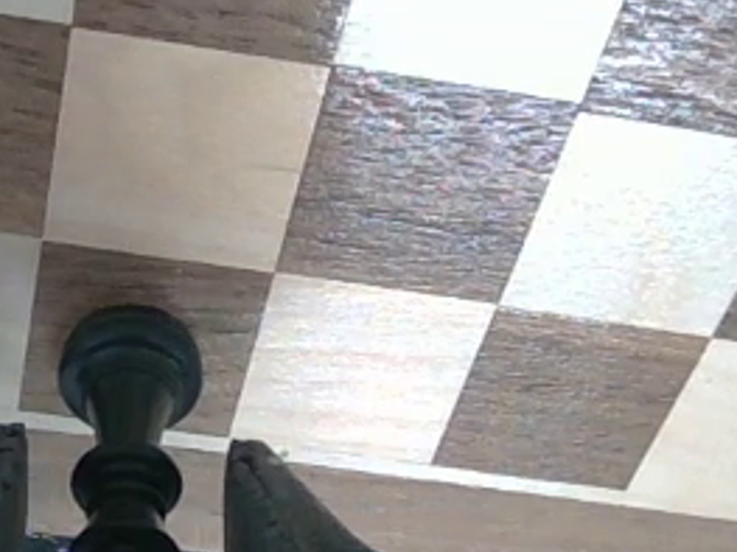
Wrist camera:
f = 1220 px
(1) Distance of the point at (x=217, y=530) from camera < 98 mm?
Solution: No.
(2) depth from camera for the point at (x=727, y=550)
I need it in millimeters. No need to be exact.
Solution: 202
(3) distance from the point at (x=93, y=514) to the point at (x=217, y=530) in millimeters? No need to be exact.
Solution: 46
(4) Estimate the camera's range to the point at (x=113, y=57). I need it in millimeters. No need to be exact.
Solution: 139
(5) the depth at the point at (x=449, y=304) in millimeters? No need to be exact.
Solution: 167
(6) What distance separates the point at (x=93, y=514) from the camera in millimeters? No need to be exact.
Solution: 143
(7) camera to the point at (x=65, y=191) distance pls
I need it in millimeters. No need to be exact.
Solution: 148
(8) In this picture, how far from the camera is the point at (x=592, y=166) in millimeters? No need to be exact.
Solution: 157
